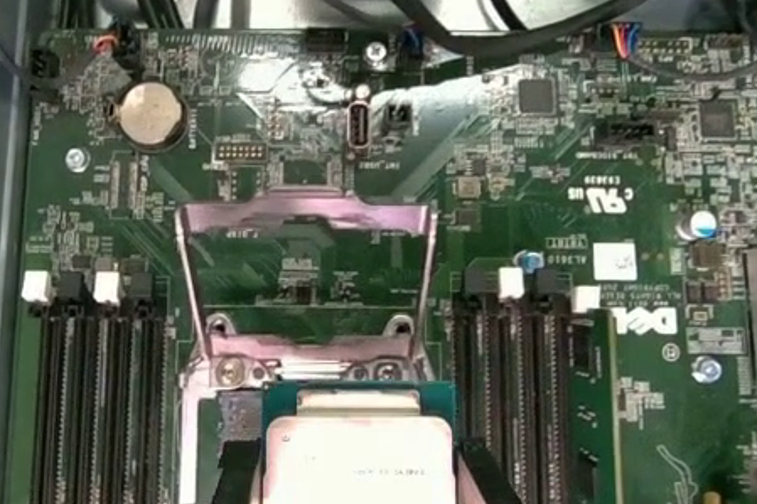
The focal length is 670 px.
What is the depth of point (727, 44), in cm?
21.7
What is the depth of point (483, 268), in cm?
19.5
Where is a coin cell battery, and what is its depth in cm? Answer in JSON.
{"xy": [152, 115], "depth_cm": 20.8}
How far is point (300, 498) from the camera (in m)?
0.146
